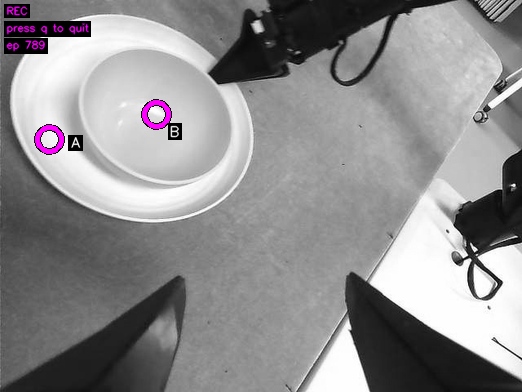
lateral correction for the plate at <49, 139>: left
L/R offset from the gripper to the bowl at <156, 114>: 114 mm to the left
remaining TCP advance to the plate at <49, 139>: 211 mm
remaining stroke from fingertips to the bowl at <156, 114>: 277 mm
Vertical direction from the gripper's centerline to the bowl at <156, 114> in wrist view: up
